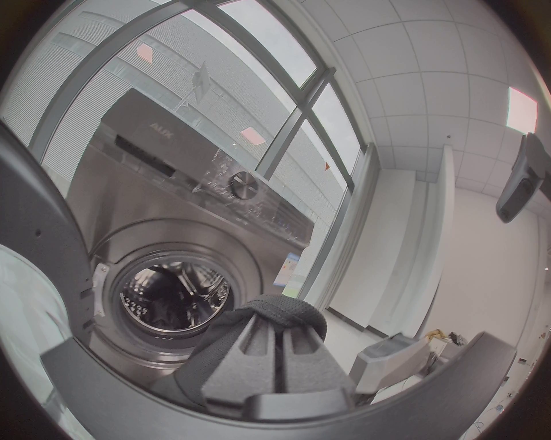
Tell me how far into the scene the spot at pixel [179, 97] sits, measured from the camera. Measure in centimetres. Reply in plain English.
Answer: Around 70 centimetres.
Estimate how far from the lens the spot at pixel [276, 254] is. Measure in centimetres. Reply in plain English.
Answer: 40 centimetres, roughly.
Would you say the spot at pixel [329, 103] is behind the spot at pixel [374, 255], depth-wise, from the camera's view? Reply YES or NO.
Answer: NO
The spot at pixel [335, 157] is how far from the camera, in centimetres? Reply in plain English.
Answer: It's 176 centimetres away.
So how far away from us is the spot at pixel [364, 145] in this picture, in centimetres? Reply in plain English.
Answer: It's roughly 225 centimetres from the lens.
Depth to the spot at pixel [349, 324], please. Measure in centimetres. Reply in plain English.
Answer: 181 centimetres.
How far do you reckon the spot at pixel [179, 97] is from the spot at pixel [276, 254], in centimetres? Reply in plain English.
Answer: I'd say 115 centimetres.
